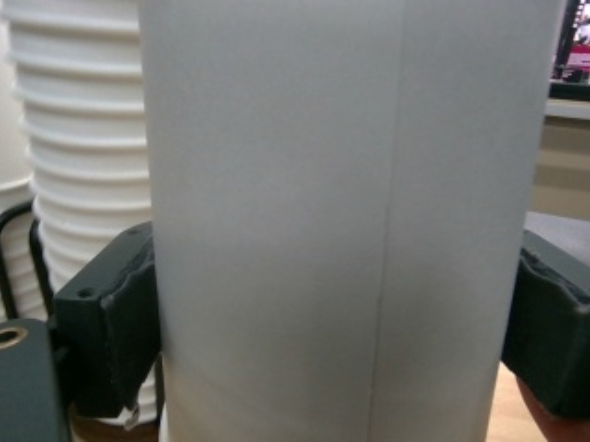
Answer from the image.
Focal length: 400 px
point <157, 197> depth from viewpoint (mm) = 65
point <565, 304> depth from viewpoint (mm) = 66
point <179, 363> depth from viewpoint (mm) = 71
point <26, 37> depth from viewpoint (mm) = 148
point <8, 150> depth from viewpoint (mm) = 216
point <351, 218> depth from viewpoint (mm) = 52
